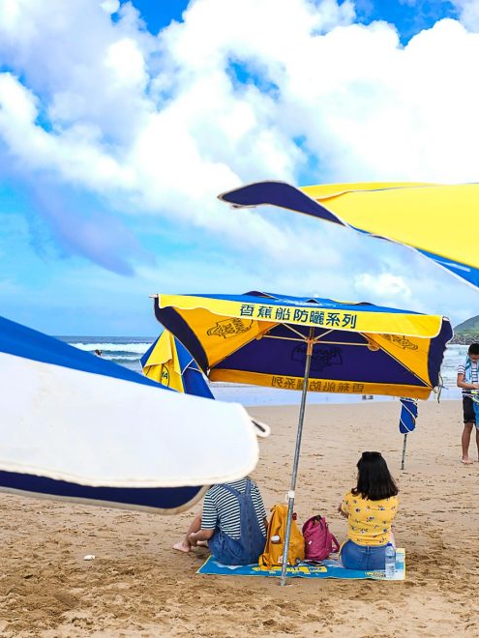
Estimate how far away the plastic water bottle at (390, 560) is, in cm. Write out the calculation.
Edge pixels: (390, 542), (390, 579)
Physical span ≈ 27.9 cm
Span in the image = 579 - 542 = 37 px
Focal length ≈ 750 px
Depth = focal length * physical span / span in the image = 750 * 27.9 / 37 = 565.5 cm
